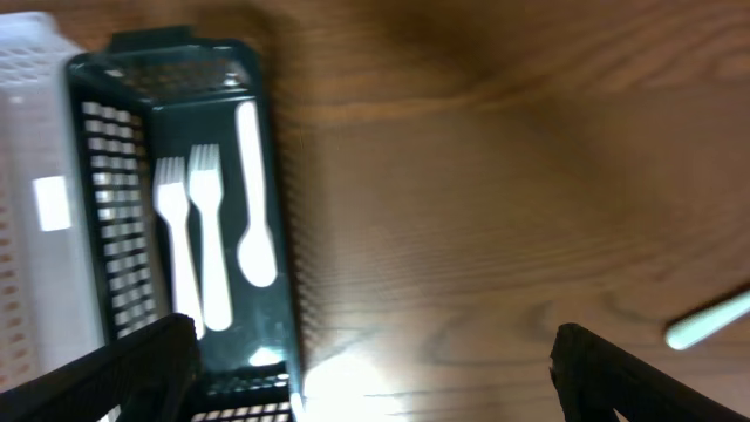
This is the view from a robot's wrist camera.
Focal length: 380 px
[request] A hand reaching in from which edge of the photo is less likely to knock the white basket at <50, 326>, right or left?
[reply] right
[request] Swinging the camera left or right would put the white basket at <50, 326> farther from the centre of view. Which is it?
[reply] right
